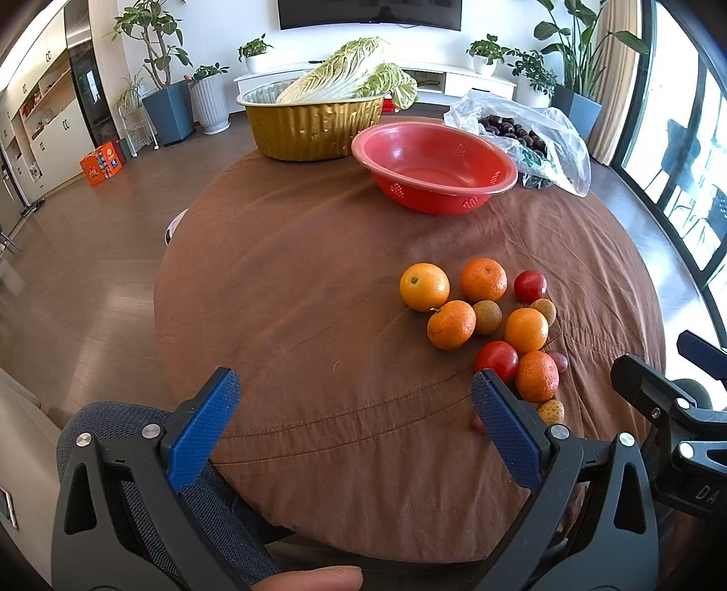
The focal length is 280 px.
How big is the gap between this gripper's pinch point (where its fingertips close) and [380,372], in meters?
0.065

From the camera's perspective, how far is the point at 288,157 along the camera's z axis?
373mm

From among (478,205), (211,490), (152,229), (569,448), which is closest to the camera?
(569,448)

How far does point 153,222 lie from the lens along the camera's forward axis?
115.7 centimetres

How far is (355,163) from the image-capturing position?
369 mm

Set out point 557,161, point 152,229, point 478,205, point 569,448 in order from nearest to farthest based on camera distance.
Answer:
point 569,448 → point 478,205 → point 557,161 → point 152,229

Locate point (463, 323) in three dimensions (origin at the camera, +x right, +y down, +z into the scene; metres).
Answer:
(0.074, 0.021, 0.180)

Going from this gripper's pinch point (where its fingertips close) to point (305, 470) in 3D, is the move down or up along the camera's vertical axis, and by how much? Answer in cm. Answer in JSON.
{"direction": "down", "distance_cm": 7.7}

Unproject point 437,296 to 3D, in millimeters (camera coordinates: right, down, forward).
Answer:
(60, 3, 198)

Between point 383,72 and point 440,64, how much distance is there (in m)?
2.019

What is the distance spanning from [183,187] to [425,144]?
152.4cm

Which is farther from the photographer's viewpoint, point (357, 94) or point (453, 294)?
point (357, 94)

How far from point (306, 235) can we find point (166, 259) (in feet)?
0.550

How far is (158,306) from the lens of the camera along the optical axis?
9.02 inches

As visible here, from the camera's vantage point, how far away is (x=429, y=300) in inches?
7.79

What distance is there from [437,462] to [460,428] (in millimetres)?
28

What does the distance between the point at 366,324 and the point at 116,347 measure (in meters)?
1.058

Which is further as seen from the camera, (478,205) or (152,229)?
(152,229)

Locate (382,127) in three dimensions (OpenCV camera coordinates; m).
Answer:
(0.036, -0.220, 0.328)

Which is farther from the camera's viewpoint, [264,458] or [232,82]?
[232,82]

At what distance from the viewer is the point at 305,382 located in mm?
186

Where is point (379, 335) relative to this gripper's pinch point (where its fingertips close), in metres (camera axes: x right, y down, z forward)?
(0.019, -0.002, 0.077)

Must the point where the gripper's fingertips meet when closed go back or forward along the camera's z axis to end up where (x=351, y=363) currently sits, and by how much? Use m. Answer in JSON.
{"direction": "forward", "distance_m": 0.064}

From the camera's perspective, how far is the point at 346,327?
0.213 metres

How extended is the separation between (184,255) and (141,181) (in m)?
1.995

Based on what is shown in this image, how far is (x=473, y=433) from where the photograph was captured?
0.159 metres

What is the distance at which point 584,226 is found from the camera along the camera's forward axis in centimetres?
29.6
